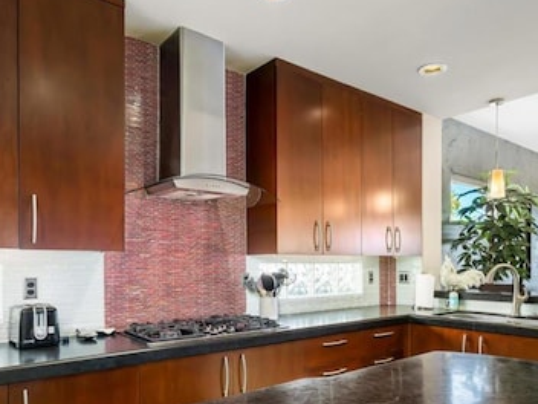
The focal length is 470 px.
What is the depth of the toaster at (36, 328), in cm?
214.5
